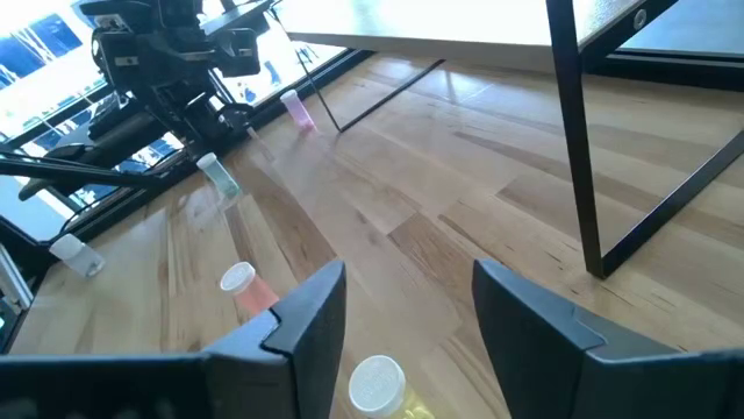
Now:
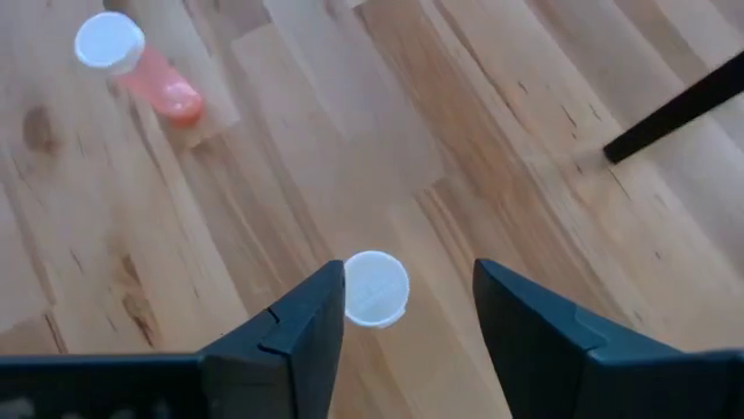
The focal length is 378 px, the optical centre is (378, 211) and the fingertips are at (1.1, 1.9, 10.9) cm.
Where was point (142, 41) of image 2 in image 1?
[254, 273]
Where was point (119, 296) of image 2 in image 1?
out of view
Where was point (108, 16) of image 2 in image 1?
[240, 265]
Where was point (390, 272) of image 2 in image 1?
[385, 368]
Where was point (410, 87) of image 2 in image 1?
[429, 270]
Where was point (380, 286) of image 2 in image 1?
[379, 380]
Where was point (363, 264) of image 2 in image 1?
[367, 367]
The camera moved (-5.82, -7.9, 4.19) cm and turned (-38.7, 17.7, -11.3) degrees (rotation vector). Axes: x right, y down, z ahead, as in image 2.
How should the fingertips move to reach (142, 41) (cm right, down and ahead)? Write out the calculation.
Same point in image 1: (254, 273)
Lens distortion: small
With the camera's turn undone = (254, 273) rotated by (38.7, -17.7, 11.3) degrees = (80, -73)
Parallax in y = -73 - 41 = -114 px
Pixels from centre = -73 - 211 = -284 px
Depth = (focal length × move down - pixels from centre × move ahead) / parallax = (378 × (-7.9) - (-284) × 4.19) / (-114) = (-2986.2 - (-1189.96)) / (-114) = -1796.24 / (-114) = 15.8 cm
Right of the camera ≈ -10.0 cm
Down from the camera ≈ -7.2 cm
Offset = (right, down, depth) - fingertips = (-10.0, -7.2, 15.8) - (1.1, 1.9, 10.9) = (-11.1, -9.1, 4.9) cm
Would closing now pinch that exact spot? no
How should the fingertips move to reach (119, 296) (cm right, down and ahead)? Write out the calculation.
Same point in image 1: out of view, so can't triangulate
Depth by eye ≈ 19.7 cm
Right of the camera ≈ -13.7 cm
Down from the camera ≈ 4.5 cm
Offset = (right, down, depth) - fingertips = (-13.7, 4.5, 19.7) - (1.1, 1.9, 10.9) = (-14.8, 2.6, 8.8) cm
Would closing now pinch that exact spot? no
